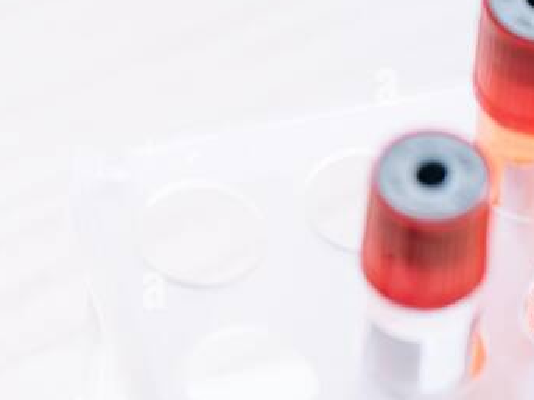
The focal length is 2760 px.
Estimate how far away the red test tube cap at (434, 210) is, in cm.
35.1
